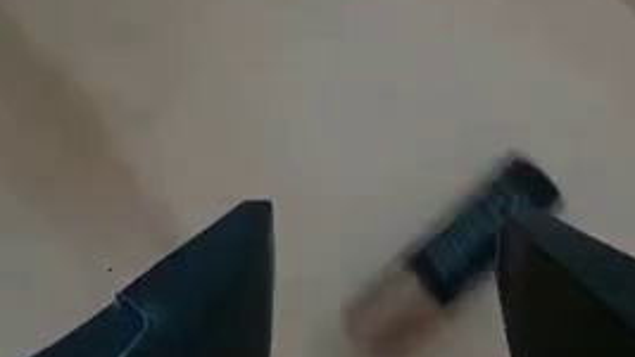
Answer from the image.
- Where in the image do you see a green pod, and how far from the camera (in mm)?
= no green pod visible
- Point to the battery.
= 445,267
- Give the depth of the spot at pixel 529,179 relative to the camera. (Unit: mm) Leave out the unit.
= 165
